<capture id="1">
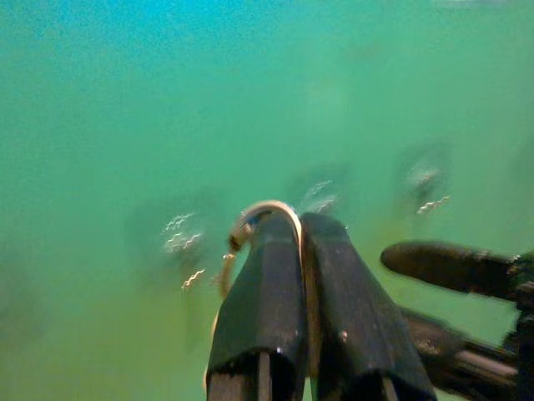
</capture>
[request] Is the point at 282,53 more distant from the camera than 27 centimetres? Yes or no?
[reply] No.
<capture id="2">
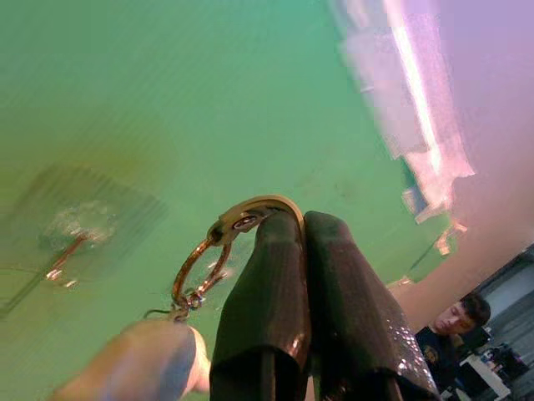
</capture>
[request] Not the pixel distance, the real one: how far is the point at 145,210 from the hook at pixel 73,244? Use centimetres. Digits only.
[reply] 3.0
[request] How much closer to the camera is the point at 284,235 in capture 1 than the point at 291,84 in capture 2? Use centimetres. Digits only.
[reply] 4.7
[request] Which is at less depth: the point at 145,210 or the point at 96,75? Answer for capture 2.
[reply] point at 96,75
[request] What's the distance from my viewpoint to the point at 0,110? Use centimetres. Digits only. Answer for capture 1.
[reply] 12.9
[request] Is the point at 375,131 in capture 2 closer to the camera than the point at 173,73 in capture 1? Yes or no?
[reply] No.
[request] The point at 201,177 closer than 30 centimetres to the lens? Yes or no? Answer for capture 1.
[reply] Yes.
